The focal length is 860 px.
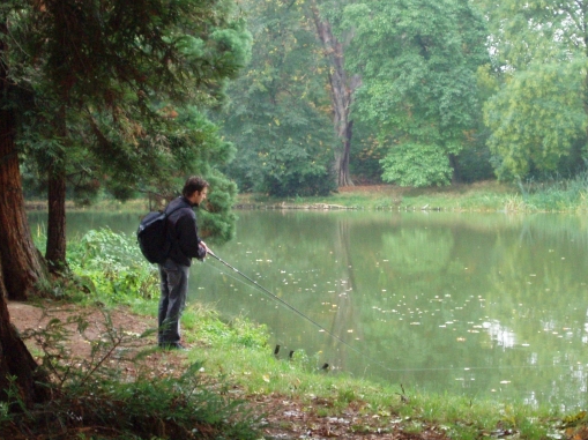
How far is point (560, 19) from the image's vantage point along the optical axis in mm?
34896

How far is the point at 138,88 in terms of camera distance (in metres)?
6.12

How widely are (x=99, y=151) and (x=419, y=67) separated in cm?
3107

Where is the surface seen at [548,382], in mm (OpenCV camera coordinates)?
(2722, 1745, 9207)

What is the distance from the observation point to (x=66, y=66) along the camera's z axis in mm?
5723

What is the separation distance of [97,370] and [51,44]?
2413mm

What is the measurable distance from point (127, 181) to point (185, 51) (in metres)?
2.23

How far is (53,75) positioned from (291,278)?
35.8 feet

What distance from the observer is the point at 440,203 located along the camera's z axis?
36.1 meters

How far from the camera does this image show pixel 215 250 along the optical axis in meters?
18.5

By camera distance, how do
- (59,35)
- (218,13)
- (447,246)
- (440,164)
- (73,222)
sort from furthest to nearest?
1. (440,164)
2. (73,222)
3. (447,246)
4. (218,13)
5. (59,35)

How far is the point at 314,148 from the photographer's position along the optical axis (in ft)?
132

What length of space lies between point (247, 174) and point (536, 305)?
25913 mm

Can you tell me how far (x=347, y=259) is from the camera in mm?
19468

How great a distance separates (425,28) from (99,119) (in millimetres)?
30546

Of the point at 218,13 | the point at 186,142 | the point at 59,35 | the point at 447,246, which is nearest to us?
the point at 59,35

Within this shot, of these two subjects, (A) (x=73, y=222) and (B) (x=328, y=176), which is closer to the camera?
(A) (x=73, y=222)

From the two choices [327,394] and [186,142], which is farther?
[186,142]

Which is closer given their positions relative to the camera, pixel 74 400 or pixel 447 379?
pixel 74 400

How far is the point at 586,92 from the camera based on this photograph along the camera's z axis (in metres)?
35.3

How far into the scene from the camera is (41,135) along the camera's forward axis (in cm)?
837

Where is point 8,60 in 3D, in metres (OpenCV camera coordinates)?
(-2.68, -1.50, 8.13)

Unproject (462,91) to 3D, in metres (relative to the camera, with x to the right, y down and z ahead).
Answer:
(7.43, -5.65, 37.70)
